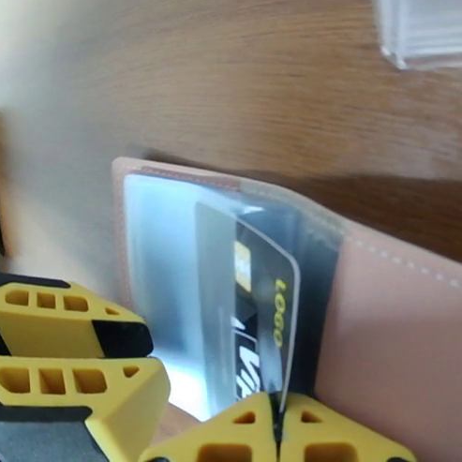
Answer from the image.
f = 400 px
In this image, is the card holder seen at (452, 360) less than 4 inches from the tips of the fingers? Yes
